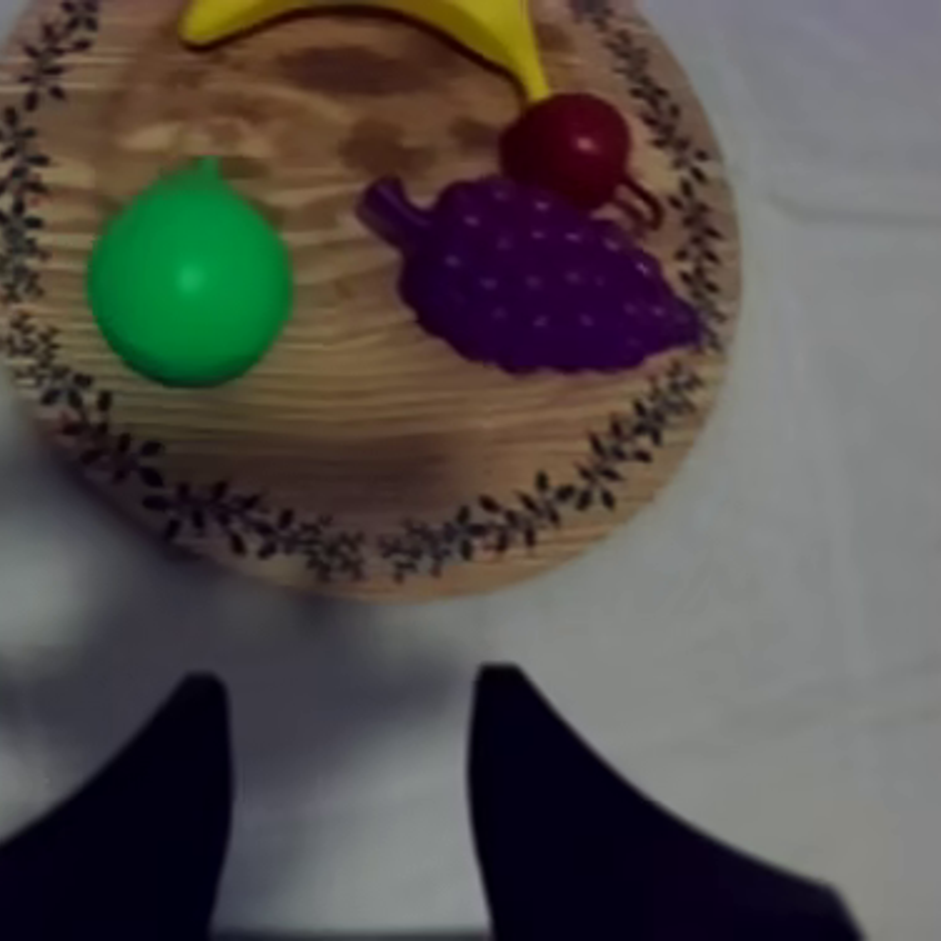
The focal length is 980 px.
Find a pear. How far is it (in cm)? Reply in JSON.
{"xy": [191, 274], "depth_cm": 27.3}
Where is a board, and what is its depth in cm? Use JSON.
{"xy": [349, 426], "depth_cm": 33.6}
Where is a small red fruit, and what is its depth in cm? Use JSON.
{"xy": [569, 143], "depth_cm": 33.0}
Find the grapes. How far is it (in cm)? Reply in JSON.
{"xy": [534, 271], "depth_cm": 31.0}
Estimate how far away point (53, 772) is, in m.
0.301
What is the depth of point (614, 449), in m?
0.352
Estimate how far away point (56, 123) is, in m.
0.318
